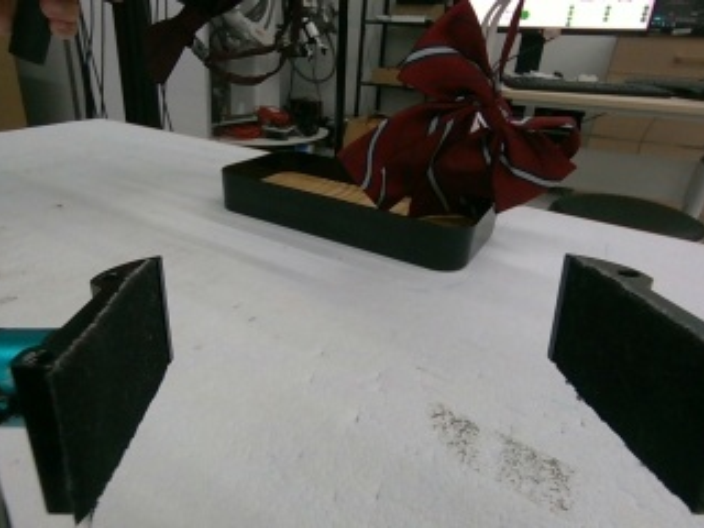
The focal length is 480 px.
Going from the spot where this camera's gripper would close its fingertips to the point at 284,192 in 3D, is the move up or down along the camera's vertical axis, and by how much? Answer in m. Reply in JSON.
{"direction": "up", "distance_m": 0.057}

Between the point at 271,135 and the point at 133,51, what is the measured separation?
1.541 metres

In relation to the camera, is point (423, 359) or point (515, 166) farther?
point (515, 166)

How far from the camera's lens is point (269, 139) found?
9.257 ft

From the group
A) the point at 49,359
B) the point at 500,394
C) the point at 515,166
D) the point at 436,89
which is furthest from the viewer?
the point at 515,166

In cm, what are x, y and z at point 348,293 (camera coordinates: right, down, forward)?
(-0.2, 1.6, 26.7)

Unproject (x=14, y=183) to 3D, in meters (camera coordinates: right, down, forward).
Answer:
(-0.294, -0.070, 0.390)

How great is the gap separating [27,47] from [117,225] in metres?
0.154

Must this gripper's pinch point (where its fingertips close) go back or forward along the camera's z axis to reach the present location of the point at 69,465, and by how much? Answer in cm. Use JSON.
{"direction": "back", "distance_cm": 5.2}

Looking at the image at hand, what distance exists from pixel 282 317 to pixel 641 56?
2.407 metres

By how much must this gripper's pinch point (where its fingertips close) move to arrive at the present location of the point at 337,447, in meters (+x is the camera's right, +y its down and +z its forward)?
(-0.004, 0.059, 0.057)

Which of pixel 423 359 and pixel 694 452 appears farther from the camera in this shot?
pixel 423 359

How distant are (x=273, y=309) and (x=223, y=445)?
0.300ft

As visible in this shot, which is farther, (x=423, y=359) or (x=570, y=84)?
(x=570, y=84)

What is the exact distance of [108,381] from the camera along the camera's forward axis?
0.234ft

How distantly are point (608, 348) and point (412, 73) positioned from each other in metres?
0.222

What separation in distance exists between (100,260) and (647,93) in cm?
150.9

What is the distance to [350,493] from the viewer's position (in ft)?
0.503

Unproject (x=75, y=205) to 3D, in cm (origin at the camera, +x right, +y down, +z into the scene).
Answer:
(-21.6, -4.6, 35.5)

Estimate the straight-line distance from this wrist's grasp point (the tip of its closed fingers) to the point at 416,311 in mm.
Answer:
150

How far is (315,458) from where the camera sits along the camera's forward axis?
16.4 cm

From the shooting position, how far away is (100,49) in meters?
1.404

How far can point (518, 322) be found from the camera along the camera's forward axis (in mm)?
255

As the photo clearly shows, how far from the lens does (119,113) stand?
144.6 cm

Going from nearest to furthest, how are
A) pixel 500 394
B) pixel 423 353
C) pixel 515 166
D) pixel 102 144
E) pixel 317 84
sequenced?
pixel 500 394, pixel 423 353, pixel 515 166, pixel 102 144, pixel 317 84

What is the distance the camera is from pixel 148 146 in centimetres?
53.5

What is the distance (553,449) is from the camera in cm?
17.8
